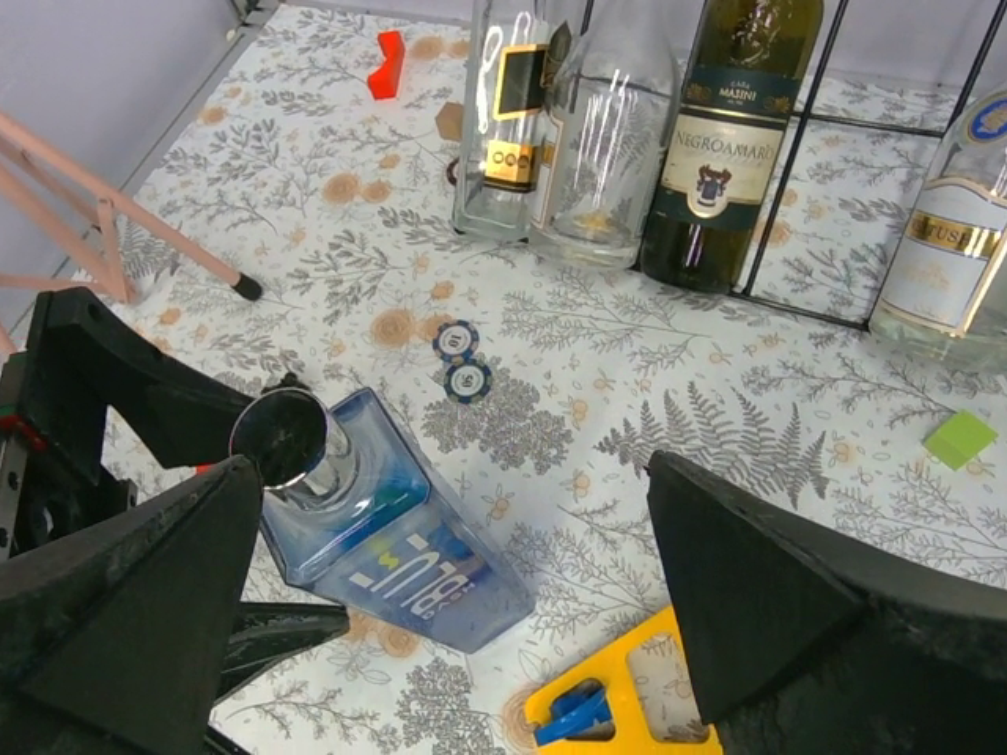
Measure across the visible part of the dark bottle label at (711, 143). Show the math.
Physical size ≈ 7.0 cm
Edge pixels: (673, 133), (776, 160)
Size in pixels = √((776 − 673)² + (160 − 133)²) = 106 px
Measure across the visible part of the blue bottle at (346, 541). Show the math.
Physical size ≈ 6.3 cm
Edge pixels: (291, 584), (436, 473)
Size in pixels = √((436 − 291)² + (584 − 473)²) = 183 px
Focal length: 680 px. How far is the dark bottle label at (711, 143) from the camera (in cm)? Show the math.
Distance from the camera = focal length × physical size / size in pixels = 680 × 7.0 / 106 = 44.9 cm
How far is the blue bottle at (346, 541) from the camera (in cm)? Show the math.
Distance from the camera = focal length × physical size / size in pixels = 680 × 6.3 / 183 = 23.4 cm
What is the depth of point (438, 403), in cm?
55.3
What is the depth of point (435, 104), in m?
0.71
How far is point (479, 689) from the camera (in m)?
0.45
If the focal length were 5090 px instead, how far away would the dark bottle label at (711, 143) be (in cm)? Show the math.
Distance from the camera = focal length × physical size / size in pixels = 5090 × 7.0 / 106 = 336.1 cm
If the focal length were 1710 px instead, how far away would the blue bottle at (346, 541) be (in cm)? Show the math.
Distance from the camera = focal length × physical size / size in pixels = 1710 × 6.3 / 183 = 58.9 cm
